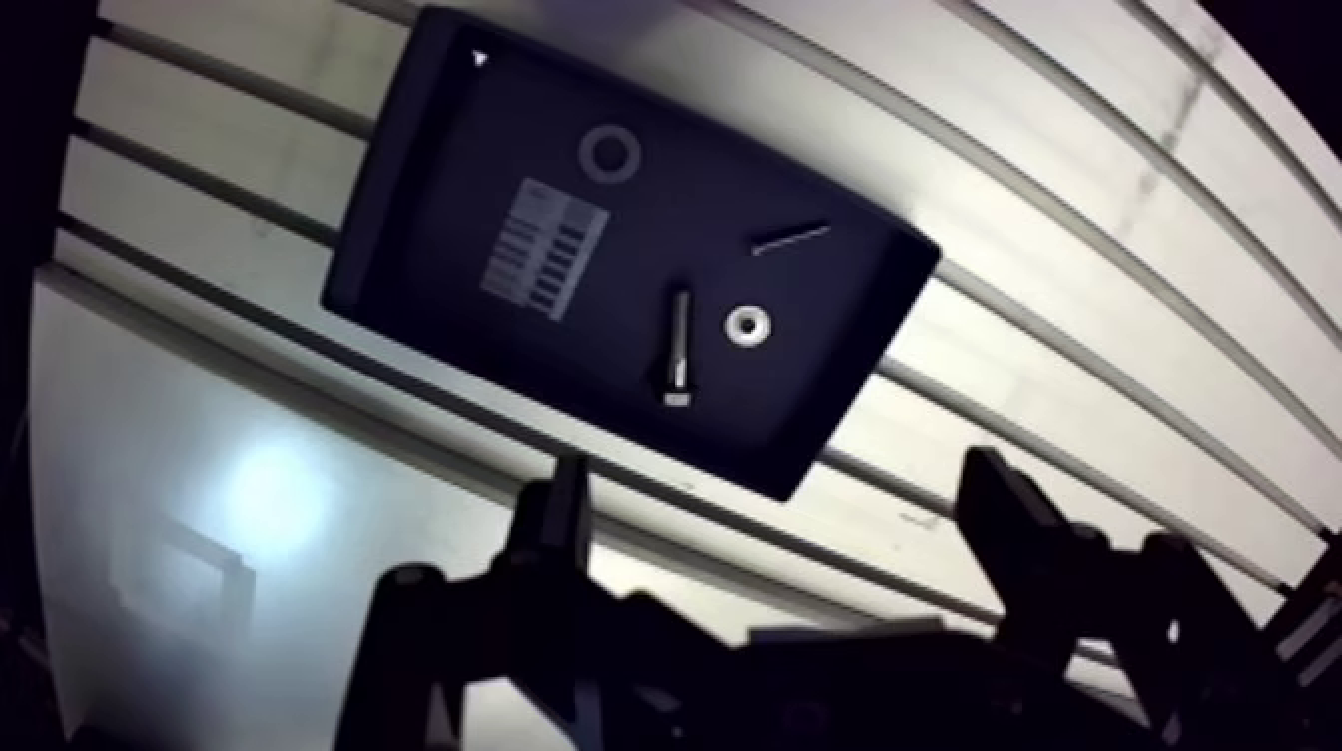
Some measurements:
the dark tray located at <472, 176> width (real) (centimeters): 12.8
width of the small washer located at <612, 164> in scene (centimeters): 2.3
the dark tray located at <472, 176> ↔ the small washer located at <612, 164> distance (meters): 0.055
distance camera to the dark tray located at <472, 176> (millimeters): 286
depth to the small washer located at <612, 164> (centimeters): 28.3
